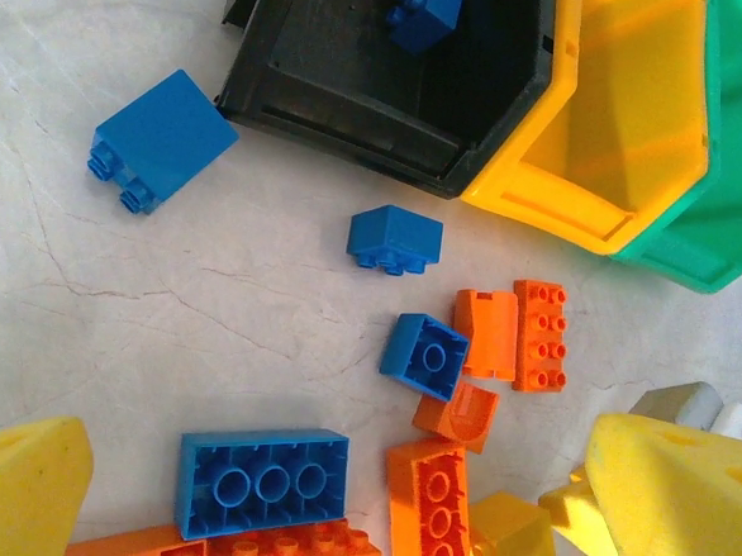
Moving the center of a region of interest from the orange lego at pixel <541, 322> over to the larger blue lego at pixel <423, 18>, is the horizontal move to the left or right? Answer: Left
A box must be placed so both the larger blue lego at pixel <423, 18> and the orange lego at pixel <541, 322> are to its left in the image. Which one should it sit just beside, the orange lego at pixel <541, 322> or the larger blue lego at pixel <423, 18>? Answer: The orange lego
